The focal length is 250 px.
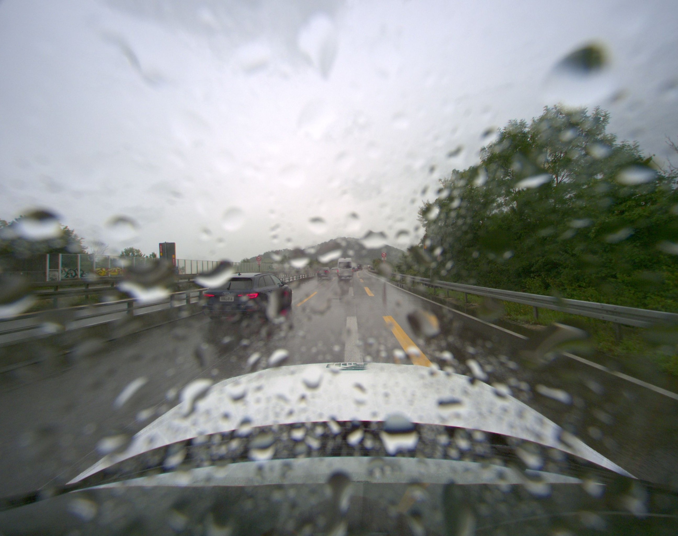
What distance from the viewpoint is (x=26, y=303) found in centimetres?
1066

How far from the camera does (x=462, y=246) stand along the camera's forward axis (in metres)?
22.1

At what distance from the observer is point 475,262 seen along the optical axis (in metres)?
17.7

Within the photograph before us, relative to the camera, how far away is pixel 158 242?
19652 millimetres

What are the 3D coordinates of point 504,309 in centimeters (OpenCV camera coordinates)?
(514, 135, 809)

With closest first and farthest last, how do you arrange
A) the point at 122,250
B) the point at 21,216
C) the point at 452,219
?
the point at 452,219, the point at 21,216, the point at 122,250

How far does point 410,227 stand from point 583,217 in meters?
28.0

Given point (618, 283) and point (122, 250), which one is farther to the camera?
point (122, 250)

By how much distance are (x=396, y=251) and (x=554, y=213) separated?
25.5 metres

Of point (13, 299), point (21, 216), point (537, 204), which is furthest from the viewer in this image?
point (21, 216)

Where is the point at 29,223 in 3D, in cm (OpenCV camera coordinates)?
(-3811, -508, 3073)

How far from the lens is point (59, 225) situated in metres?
33.6

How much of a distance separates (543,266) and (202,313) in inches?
573

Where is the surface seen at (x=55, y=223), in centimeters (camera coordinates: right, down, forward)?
(-3724, -544, 3278)

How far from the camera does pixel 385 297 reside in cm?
3804

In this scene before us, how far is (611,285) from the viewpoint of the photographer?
8.32 m

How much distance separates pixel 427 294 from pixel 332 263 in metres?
16.3

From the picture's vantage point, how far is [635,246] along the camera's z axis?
9.11 meters

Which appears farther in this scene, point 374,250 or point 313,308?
point 374,250

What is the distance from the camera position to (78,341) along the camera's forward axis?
503 cm

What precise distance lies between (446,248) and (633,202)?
15.1m

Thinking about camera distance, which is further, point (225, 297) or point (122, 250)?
point (122, 250)

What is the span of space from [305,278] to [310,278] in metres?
3.40
